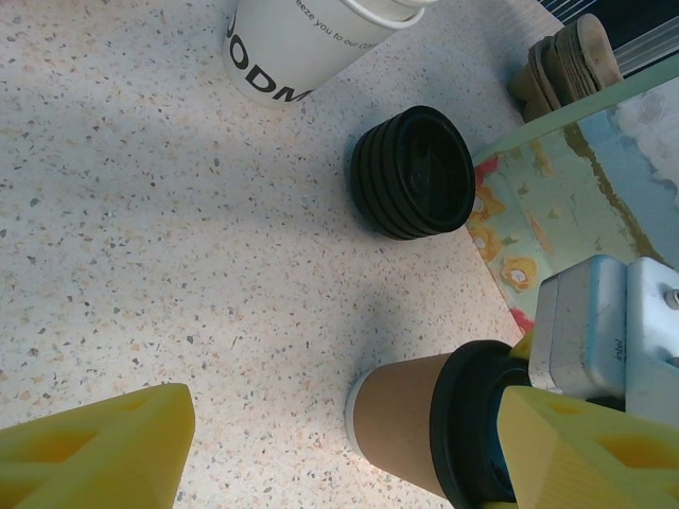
[request] If the camera rolled a half turn around its lens axis, which side of the image would the flowered paper bag near (552, 212) be on, right or left?
[reply] left
[request] If this photo were printed and then turned round through a half circle, which side would the flowered paper bag near (552, 212) be on, left or right?
[reply] left
